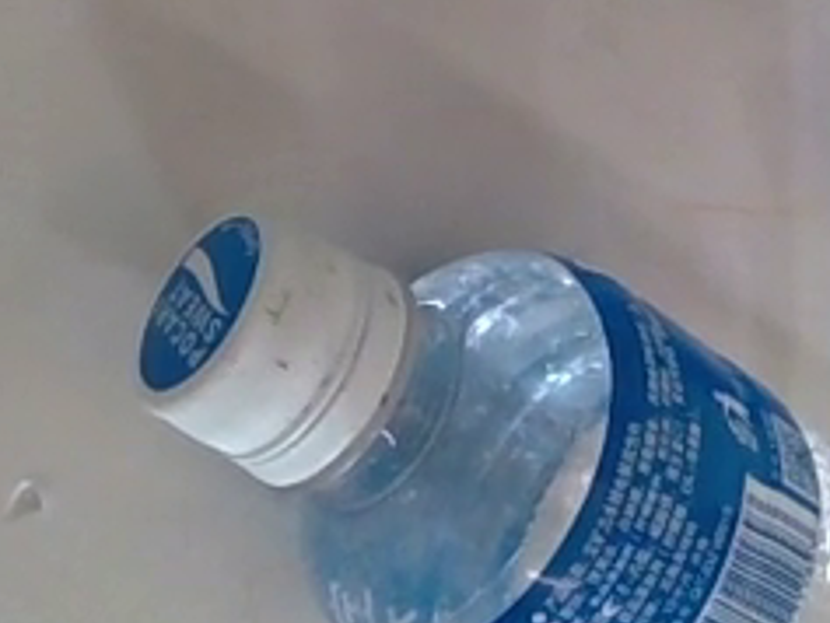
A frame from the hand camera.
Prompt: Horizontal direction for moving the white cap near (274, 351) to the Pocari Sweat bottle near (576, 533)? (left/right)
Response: right

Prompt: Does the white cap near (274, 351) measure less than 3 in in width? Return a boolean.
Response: true

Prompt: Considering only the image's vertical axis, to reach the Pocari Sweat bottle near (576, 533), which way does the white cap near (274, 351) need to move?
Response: down

